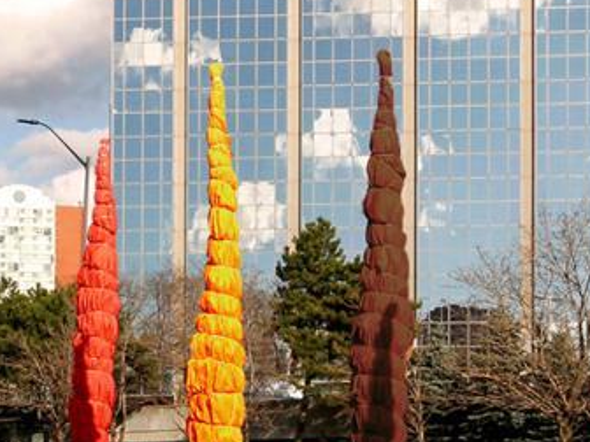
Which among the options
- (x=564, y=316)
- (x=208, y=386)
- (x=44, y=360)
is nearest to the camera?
(x=208, y=386)

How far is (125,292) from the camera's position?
77124mm

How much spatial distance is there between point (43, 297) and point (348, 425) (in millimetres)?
15082

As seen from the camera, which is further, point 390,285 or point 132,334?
point 132,334

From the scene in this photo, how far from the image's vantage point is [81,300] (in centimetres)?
3984

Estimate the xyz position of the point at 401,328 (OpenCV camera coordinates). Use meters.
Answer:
(2.08, 2.12, 32.72)

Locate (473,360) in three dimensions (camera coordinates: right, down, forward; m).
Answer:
(6.40, 5.01, 60.01)

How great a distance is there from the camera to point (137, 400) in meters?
79.4

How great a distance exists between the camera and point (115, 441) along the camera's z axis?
7080cm

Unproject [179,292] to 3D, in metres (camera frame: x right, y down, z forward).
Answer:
(-5.27, 3.26, 76.40)

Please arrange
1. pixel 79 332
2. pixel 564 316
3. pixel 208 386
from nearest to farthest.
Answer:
1. pixel 208 386
2. pixel 79 332
3. pixel 564 316

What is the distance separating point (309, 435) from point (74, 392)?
40461 mm

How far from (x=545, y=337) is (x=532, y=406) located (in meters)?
3.82

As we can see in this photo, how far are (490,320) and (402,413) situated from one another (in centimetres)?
2736

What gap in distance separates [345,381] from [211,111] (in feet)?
123

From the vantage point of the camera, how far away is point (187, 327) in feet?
238

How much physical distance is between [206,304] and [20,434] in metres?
45.3

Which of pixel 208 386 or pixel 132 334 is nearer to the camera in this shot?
pixel 208 386

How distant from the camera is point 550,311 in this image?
2358 inches

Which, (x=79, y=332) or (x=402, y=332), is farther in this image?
(x=79, y=332)

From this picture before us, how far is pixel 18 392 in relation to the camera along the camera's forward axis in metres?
71.3

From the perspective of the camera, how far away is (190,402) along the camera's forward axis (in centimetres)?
3110

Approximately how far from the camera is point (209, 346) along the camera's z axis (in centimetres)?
3050
